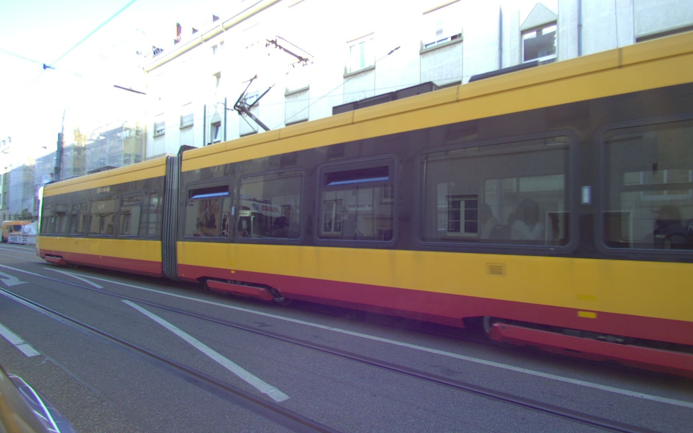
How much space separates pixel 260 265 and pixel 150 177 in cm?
495

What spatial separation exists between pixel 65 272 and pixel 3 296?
212 inches

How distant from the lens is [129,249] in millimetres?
10273

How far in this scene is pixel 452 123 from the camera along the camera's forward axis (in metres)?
4.71

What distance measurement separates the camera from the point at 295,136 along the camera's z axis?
6590 millimetres

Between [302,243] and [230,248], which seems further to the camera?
[230,248]

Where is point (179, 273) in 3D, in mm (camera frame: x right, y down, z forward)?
(-3920, 1301, 8817)

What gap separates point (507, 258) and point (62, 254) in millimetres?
15388

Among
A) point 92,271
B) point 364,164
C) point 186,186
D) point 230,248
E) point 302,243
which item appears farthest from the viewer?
point 92,271

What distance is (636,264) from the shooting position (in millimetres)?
3558

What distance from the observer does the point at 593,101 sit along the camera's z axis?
3.87 m

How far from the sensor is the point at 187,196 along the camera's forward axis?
874cm

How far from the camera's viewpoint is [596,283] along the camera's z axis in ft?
12.2

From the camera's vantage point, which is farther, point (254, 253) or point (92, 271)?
point (92, 271)

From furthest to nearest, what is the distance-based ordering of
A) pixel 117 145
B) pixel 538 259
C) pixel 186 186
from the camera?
pixel 117 145, pixel 186 186, pixel 538 259

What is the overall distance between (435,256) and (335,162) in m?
2.24

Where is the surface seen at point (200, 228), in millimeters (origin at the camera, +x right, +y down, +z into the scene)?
(-3211, 253, 8242)

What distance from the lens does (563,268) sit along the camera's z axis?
3.93 metres

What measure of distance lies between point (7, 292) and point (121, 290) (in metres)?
2.55

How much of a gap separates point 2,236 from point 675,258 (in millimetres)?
57391

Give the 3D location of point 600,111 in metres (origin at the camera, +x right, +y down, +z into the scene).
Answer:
(2.52, -1.01, 3.79)

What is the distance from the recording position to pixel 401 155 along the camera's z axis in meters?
5.22

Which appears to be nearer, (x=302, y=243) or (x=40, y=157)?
(x=302, y=243)
